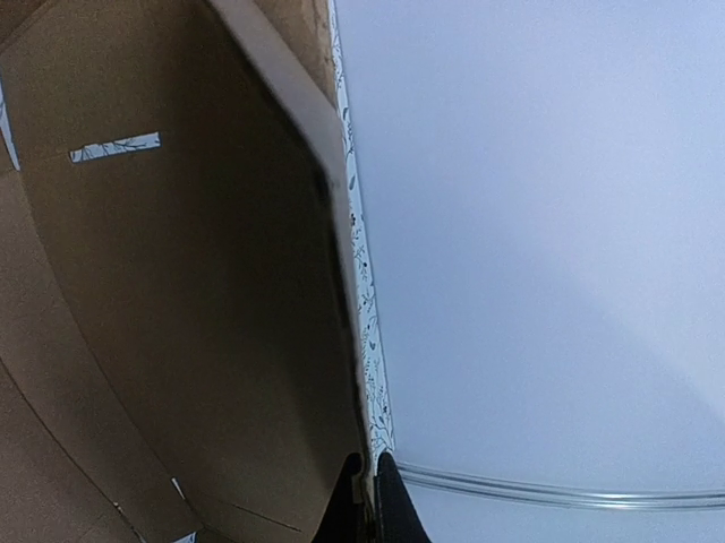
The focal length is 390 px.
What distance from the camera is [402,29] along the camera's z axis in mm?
484

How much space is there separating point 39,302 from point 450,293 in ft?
1.746

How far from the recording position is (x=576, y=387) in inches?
21.47

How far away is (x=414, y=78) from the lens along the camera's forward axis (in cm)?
50.5

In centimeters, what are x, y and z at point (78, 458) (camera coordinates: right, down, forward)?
(-20.5, 13.6, 20.1)

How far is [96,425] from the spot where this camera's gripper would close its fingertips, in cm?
23.9

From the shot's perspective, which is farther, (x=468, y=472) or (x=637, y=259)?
(x=468, y=472)

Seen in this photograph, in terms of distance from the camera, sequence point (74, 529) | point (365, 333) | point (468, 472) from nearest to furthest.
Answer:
point (74, 529) < point (365, 333) < point (468, 472)

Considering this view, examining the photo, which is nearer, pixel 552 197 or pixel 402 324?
pixel 552 197

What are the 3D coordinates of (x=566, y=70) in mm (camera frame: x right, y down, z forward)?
(265, -260, 411)

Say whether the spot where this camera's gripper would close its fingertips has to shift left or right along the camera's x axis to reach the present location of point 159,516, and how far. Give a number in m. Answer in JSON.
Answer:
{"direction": "left", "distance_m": 0.172}

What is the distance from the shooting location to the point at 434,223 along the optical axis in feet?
1.861

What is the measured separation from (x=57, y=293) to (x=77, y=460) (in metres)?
0.122

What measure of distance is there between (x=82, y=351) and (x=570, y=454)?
0.739 metres

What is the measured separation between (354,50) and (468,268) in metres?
0.378

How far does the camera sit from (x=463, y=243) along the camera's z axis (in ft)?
1.830

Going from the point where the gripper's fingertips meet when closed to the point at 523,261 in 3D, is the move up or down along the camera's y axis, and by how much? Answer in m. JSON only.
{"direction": "up", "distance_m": 0.064}

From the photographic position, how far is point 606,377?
1.696 feet

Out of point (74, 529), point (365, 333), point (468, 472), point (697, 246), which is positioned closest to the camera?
point (74, 529)

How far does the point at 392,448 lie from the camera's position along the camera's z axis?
74.9cm

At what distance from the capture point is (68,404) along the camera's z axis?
0.201m

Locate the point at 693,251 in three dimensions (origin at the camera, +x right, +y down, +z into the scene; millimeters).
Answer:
(460, -25, 403)

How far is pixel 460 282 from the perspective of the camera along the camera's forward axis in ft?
1.902

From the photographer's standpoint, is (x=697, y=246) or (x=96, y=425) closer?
(x=96, y=425)

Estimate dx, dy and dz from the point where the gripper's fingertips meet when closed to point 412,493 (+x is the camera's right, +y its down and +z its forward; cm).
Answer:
(10.1, 41.8, 62.1)

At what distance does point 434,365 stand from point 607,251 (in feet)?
1.129

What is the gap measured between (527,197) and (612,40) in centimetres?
25.5
